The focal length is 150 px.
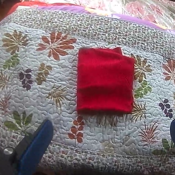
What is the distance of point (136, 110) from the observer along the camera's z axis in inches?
22.20

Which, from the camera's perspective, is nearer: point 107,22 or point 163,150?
point 163,150

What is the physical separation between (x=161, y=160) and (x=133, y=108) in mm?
261

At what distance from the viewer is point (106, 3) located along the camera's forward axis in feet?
3.598

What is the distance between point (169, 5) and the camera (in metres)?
1.155

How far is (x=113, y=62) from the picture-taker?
0.603m

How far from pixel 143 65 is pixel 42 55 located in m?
0.450

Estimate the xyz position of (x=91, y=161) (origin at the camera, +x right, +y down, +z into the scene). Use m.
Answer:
(0.007, 0.276, 0.499)

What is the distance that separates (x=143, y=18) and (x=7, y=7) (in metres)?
1.849

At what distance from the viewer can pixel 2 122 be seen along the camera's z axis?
19.64 inches

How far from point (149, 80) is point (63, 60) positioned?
1.250 feet

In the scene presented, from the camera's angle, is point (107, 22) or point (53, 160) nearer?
point (53, 160)

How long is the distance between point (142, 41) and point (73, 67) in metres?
0.356

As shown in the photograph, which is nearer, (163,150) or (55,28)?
(163,150)

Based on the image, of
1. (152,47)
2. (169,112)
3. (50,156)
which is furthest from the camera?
(152,47)

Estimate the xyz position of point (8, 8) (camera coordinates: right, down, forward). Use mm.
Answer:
(-1176, -1060, 1631)

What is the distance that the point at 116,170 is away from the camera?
505mm

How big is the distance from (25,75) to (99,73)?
301mm

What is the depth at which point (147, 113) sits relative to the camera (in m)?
0.558

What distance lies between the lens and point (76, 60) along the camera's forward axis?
2.006 feet

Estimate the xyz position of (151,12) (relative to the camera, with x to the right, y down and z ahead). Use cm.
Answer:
(55.8, -67.8, 110.1)

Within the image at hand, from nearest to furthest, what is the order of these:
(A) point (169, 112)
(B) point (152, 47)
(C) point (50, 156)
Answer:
(C) point (50, 156), (A) point (169, 112), (B) point (152, 47)

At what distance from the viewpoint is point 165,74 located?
2.047 ft
